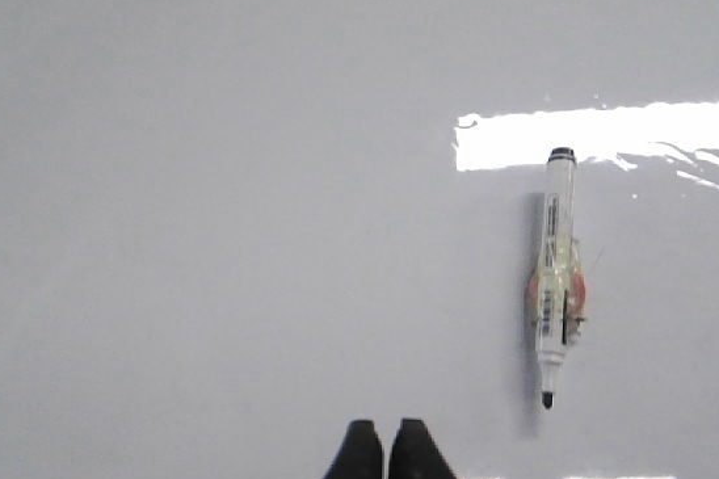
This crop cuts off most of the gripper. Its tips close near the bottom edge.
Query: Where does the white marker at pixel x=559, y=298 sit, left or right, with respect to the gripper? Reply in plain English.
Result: For alignment with the white marker at pixel x=559, y=298, the direction of travel is right.
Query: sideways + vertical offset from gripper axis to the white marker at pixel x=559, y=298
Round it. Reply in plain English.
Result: To line the gripper up with the white marker at pixel x=559, y=298 in its own frame, it should move 9 cm right and 5 cm down.
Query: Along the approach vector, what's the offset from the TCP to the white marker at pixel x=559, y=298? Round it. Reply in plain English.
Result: In the pointing direction, the distance still to close between the jaws and the white marker at pixel x=559, y=298 is 20 cm.
